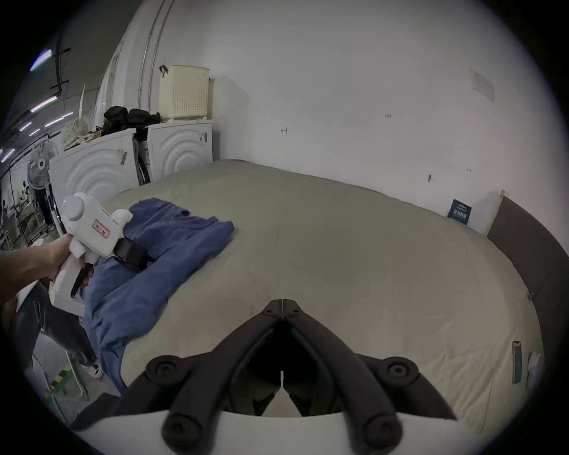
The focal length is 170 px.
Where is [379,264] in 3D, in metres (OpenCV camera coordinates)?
(0.217, 0.084, 0.343)

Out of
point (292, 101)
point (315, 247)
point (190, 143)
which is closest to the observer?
point (315, 247)

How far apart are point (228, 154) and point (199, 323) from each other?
1.40 metres

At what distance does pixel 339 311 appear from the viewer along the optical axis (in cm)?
24.2

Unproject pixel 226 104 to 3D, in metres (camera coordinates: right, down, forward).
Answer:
(-0.481, -1.025, 1.097)

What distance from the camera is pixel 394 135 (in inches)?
29.01

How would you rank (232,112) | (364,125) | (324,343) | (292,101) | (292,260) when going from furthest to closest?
1. (232,112)
2. (292,101)
3. (364,125)
4. (292,260)
5. (324,343)

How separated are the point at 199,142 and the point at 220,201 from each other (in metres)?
0.87

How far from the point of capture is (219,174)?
0.84m

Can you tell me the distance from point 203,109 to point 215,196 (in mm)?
1079

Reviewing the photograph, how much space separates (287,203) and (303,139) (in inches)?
25.72

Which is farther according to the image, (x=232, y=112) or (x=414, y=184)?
(x=232, y=112)

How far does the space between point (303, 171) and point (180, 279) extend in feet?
3.34

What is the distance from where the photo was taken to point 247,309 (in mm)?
234

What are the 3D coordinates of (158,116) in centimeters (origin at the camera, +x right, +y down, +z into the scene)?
(-99.8, -88.0, 88.6)

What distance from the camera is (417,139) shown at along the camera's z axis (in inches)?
26.72

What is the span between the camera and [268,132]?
1076mm

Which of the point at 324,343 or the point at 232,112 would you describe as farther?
the point at 232,112

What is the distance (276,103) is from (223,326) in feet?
4.07

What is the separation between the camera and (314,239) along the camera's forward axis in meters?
0.41

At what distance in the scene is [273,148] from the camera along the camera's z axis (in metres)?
1.12

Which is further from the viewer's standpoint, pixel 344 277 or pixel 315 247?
pixel 315 247

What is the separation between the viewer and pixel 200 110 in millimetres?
1049
